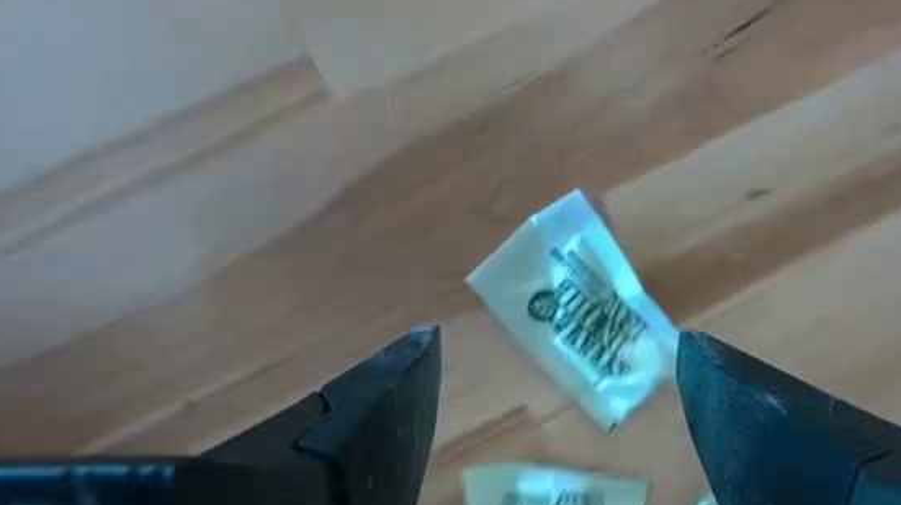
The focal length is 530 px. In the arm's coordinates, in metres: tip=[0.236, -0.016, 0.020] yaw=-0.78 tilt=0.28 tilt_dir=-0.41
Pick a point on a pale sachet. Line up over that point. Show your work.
Pale sachet: at (556, 285)
Going straight down, the gripper lands at: (530, 314)
Error right in the picture ≈ 0.006 m
Error up in the picture ≈ 0.008 m
Picture right, in the arm's axes = (cos(yaw), sin(yaw)) = (cos(-0.78), sin(-0.78)) = (0.711, -0.703)
Picture up, in the arm's axes = (-sin(yaw), cos(yaw)) = (0.703, 0.711)
Move = error right × picture right + error up × picture up = 0.006 × (0.711, -0.703) + 0.008 × (0.703, 0.711) = (0.010, 0.001) m
Goal = tip + move = (0.236, -0.016) + (0.010, 0.001) = (0.246, -0.015) m
Distance to move = √(0.010² + 0.001²) = 0.010 m
Lined up to begin with (within 0.02 m)? 0.010 < 0.02, so yes
